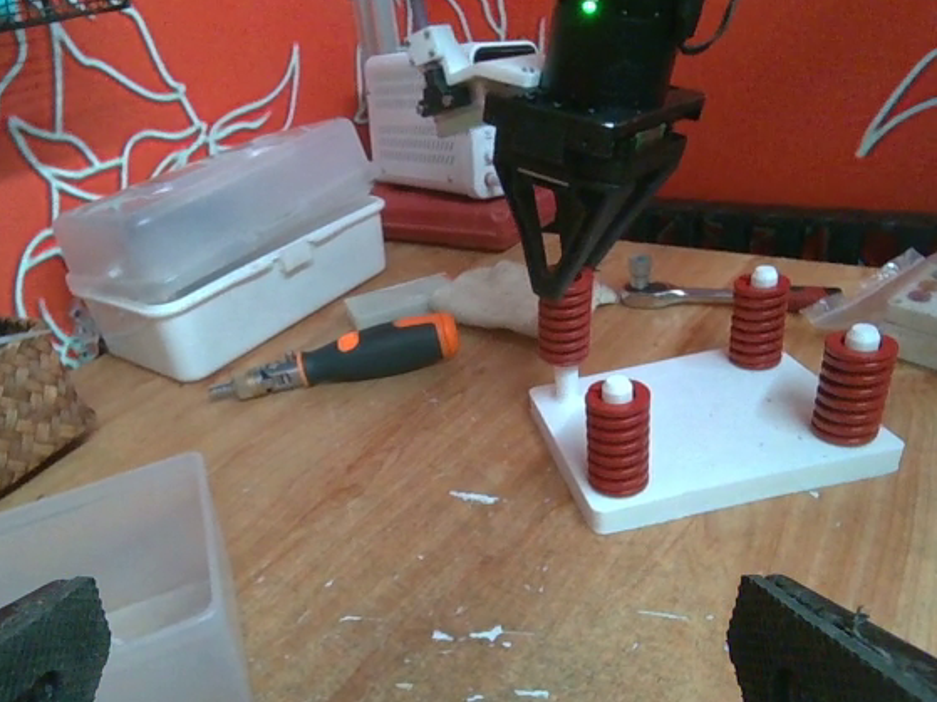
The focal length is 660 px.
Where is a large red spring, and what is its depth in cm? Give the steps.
Location: (562, 319)
Edges: (538, 315), (590, 318)
Size in the image = √((590 - 538)² + (318 - 315)²) = 52 px
Real size ≈ 2.8 cm
Distance = focal length × real size / size in the image = 660 × 2.8 / 52 = 35.5 cm
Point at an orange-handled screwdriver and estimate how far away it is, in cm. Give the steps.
Location: (403, 345)
Edges: (210, 395), (456, 332)
Size in the image = √((456 - 210)² + (395 - 332)²) = 254 px
Real size ≈ 18.9 cm
Distance = focal length × real size / size in the image = 660 × 18.9 / 254 = 49.1 cm
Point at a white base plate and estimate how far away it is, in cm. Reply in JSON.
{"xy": [733, 441], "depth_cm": 34.1}
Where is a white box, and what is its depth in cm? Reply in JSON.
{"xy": [138, 530], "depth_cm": 31.4}
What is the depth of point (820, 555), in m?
0.289
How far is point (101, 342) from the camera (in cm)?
59.7
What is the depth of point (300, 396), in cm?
48.3
